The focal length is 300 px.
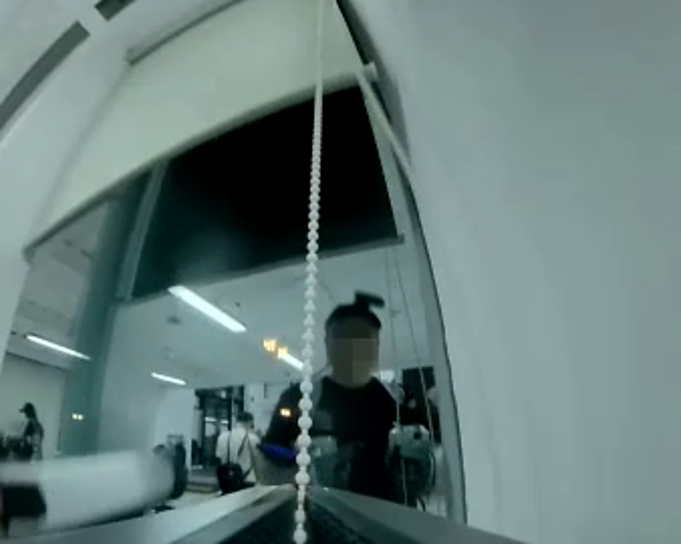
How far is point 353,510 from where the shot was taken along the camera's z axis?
0.235 ft

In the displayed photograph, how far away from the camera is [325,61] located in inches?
15.29

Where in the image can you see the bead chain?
(313,238)

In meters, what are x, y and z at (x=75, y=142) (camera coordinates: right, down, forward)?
(-0.674, -0.383, 0.645)

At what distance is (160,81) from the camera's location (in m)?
0.608

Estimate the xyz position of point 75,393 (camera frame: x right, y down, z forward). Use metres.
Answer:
(-0.648, 0.264, 0.549)

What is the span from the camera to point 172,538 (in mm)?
47

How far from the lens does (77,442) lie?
1.618ft

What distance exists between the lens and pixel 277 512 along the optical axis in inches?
2.89

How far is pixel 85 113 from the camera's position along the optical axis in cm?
68.8

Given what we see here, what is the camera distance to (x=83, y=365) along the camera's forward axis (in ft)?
1.926
